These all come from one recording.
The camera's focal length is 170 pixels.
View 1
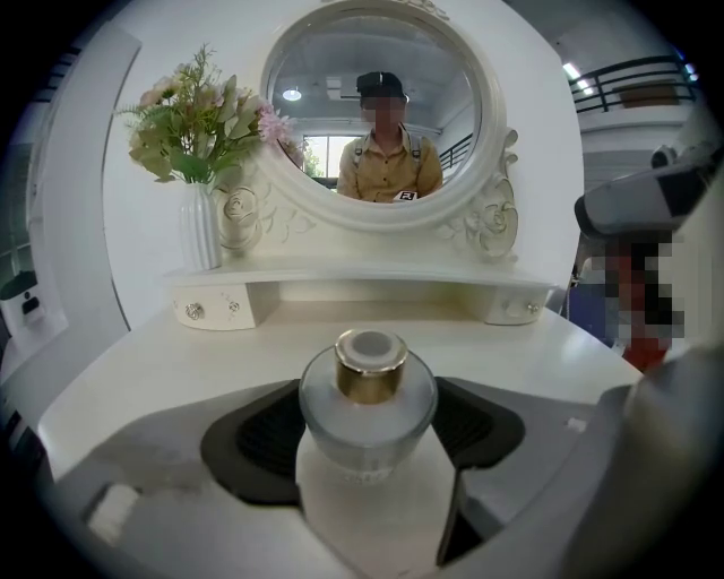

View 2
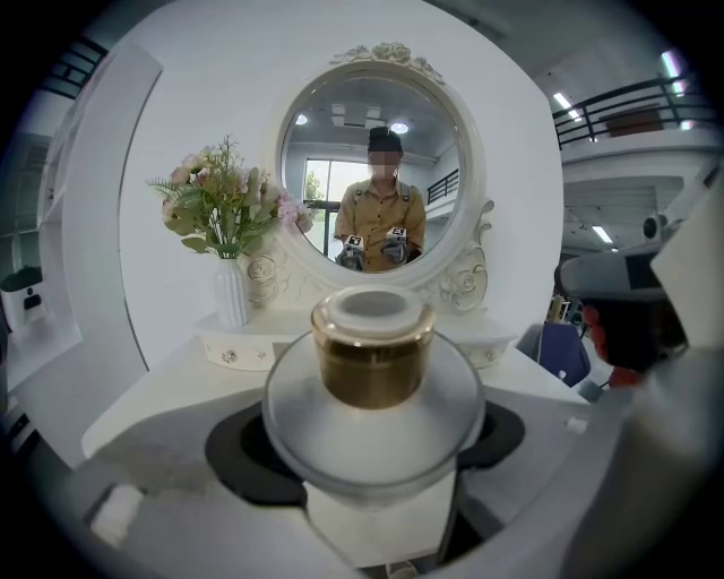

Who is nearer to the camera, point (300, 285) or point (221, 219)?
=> point (221, 219)
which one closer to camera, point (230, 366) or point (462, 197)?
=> point (230, 366)
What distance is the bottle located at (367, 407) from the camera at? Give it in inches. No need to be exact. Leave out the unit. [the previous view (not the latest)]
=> 3
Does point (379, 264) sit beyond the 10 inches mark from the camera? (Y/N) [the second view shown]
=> Y
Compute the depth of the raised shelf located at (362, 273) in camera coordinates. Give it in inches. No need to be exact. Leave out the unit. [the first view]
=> 8
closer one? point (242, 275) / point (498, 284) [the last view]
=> point (242, 275)
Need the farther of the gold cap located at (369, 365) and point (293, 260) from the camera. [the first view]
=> point (293, 260)
